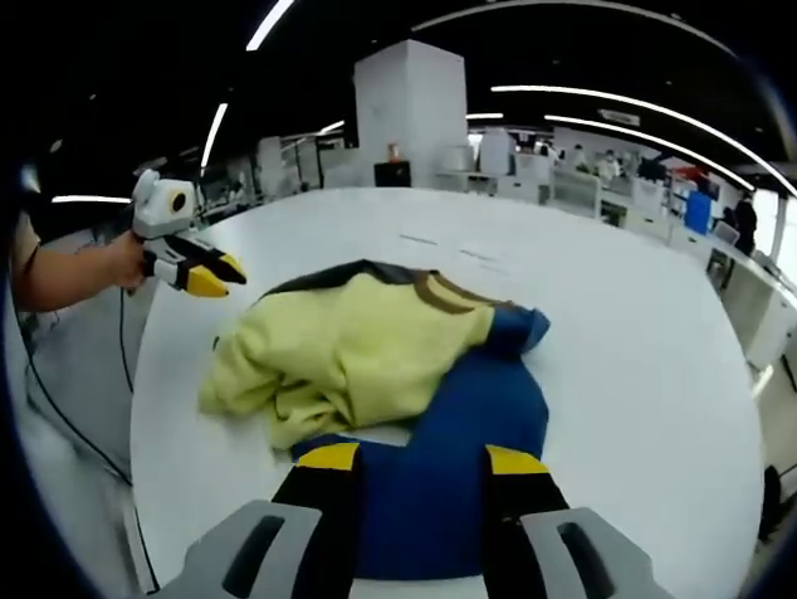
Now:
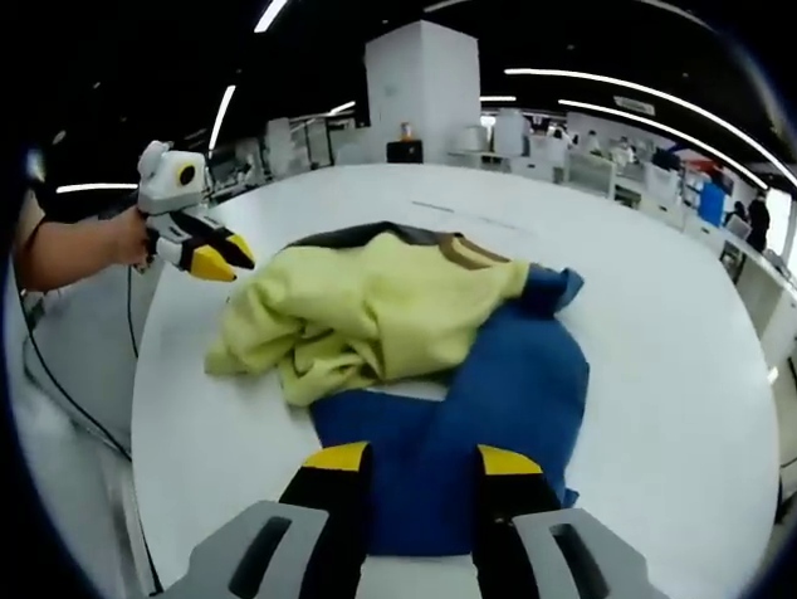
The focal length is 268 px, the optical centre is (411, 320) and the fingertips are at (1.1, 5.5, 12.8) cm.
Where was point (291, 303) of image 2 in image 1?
[269, 356]
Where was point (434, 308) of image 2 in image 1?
[400, 358]
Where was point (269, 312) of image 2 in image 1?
[251, 364]
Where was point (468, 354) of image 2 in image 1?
[431, 402]
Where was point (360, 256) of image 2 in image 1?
[337, 300]
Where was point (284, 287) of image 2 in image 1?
[264, 339]
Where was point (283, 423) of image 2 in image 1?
[267, 463]
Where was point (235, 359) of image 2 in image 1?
[223, 403]
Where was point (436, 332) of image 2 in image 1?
[401, 384]
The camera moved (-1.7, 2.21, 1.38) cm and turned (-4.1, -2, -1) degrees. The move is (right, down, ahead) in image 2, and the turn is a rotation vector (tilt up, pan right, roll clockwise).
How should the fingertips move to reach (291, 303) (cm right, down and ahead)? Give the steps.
Match in image 1: (269, 356)
Lens distortion: too large to triangulate
Estimated depth ≈ 15.6 cm
Right of the camera ≈ -7.6 cm
Down from the camera ≈ -1.0 cm
Offset = (right, down, depth) − fingertips = (-7.6, -1.0, 15.6) − (1.1, 5.5, 12.8) = (-8.7, -6.5, 2.8) cm
Between the fingers? no
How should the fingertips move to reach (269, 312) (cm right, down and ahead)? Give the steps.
Match in image 1: (251, 364)
Lens distortion: too large to triangulate
Estimated depth ≈ 16.1 cm
Right of the camera ≈ -9.5 cm
Down from the camera ≈ -0.5 cm
Offset = (right, down, depth) − fingertips = (-9.5, -0.5, 16.1) − (1.1, 5.5, 12.8) = (-10.6, -6.0, 3.3) cm
Between the fingers? no
